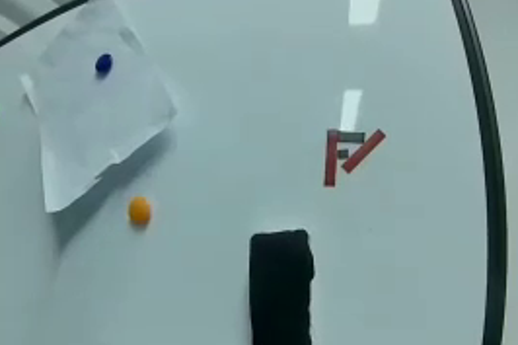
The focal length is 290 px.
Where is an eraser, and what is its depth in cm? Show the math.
Location: (283, 289)
Edge pixels: (250, 294), (310, 294)
Apparent size = 310 - 250 = 60 px
Real size ≈ 5.4 cm
Depth = focal length × real size / apparent size = 290 × 5.4 / 60 = 26.1 cm
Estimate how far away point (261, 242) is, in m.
0.266
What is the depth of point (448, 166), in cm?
24.7
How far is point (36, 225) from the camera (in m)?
0.388
